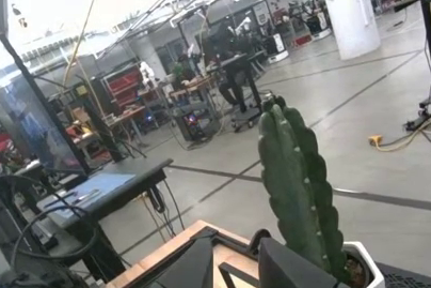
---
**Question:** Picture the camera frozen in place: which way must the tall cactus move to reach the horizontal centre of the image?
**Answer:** Left.

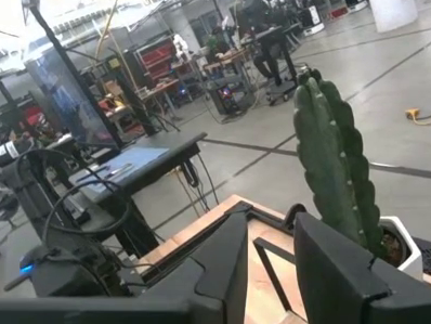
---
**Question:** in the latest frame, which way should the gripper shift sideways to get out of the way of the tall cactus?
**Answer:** Left.

